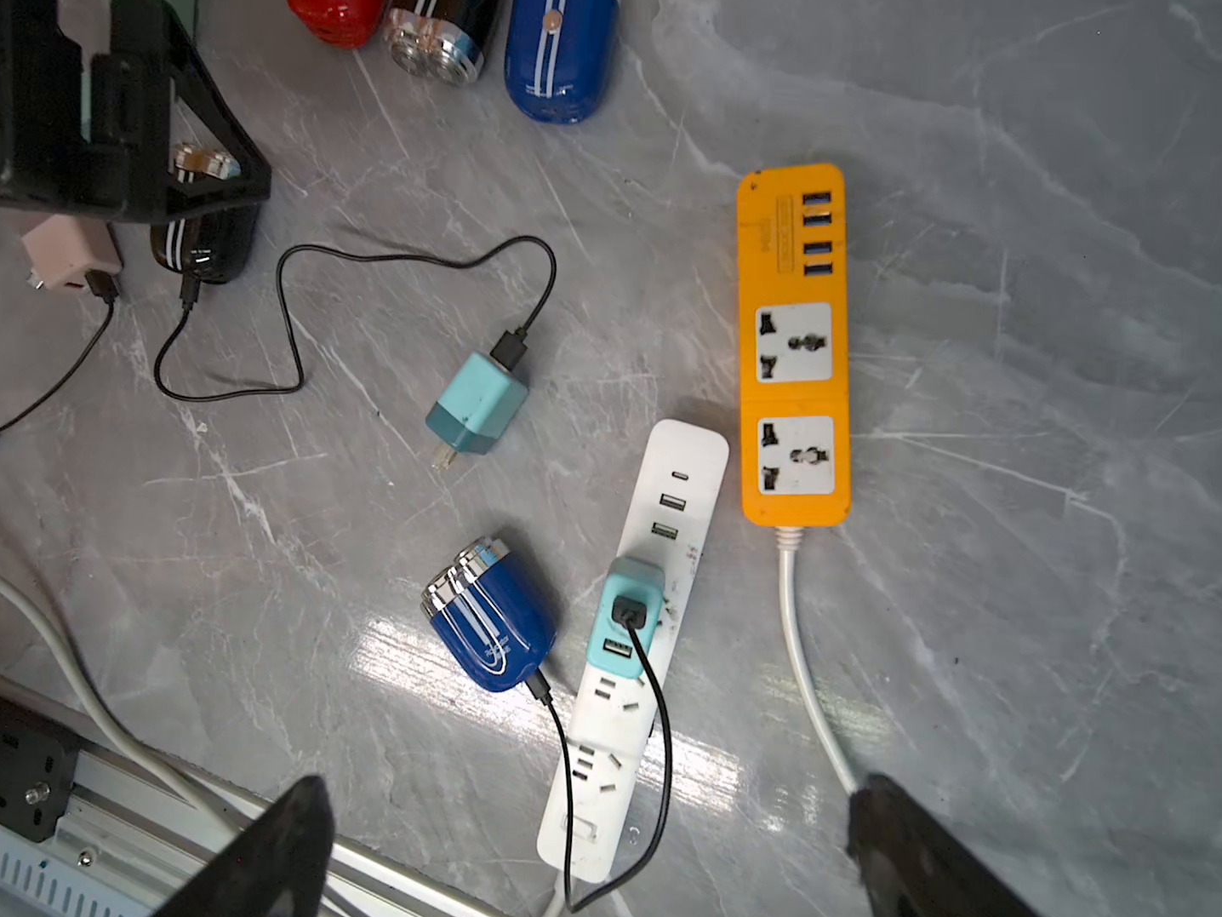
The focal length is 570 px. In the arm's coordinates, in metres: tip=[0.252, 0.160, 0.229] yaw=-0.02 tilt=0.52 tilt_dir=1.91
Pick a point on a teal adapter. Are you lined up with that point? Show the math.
Teal adapter: at (630, 596)
Spot straight below the gripper: (671, 600)
Error right in the image ≈ -0.014 m
Error up in the image ≈ 0.009 m
Image right, in the arm's axes = (cos(yaw), sin(yaw)) = (cos(-0.02), sin(-0.02)) = (1.000, -0.020)
Image up, in the arm's axes = (-sin(yaw), cos(yaw)) = (0.020, 1.000)
Move = error right × image right + error up × image up = -0.014 × (1.000, -0.020) + 0.009 × (0.020, 1.000) = (-0.014, 0.009) m
New position = tip + move = (0.252, 0.160) + (-0.014, 0.009) = (0.238, 0.169) m
Length of the move = √((-0.014)² + 0.009²) = 0.017 m
Lined up (within 0.02 m)? 0.017 < 0.02, so yes
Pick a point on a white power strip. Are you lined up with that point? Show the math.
White power strip: at (688, 455)
Spot straight below the gripper: (671, 600)
Error right in the image ≈ 0.008 m
Error up in the image ≈ 0.067 m
Image right, in the arm's axes = (cos(yaw), sin(yaw)) = (cos(-0.02), sin(-0.02)) = (1.000, -0.020)
Image up, in the arm's axes = (-sin(yaw), cos(yaw)) = (0.020, 1.000)
Move = error right × image right + error up × image up = 0.008 × (1.000, -0.020) + 0.067 × (0.020, 1.000) = (0.009, 0.067) m
New position = tip + move = (0.252, 0.160) + (0.009, 0.067) = (0.261, 0.227) m
Length of the move = √(0.009² + 0.067²) = 0.068 m
Lined up (within 0.02 m)? 0.068 ≥ 0.02, so no
